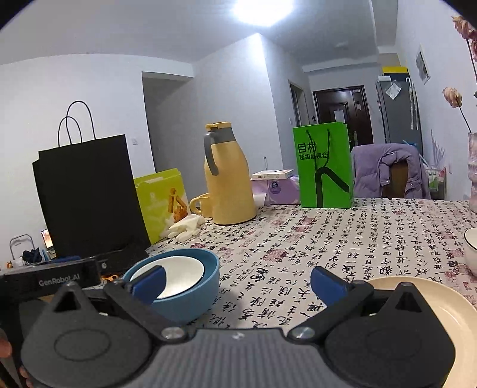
i need the depth for the yellow thermos jug seen at 226,166
Use a full sentence.
The yellow thermos jug seen at 226,166 sits 649mm from the camera.
I need to know which is nearer the camera, the blue bowl seen at 182,307 or the green bag seen at 322,146. Use a full sentence.
Between the blue bowl seen at 182,307 and the green bag seen at 322,146, the lens is nearest to the blue bowl.
How far off is the blue bowl seen at 182,307 from the yellow thermos jug seen at 226,166? Use a full sentence.
The direct distance between the yellow thermos jug seen at 226,166 and the blue bowl seen at 182,307 works out to 478mm.
width check, the yellow thermos jug seen at 226,166 vs 200mm: is it wider
Answer yes or no.
No.
Please, the length of the yellow thermos jug seen at 226,166? Use a full sentence.
The estimated length of the yellow thermos jug seen at 226,166 is 321mm.
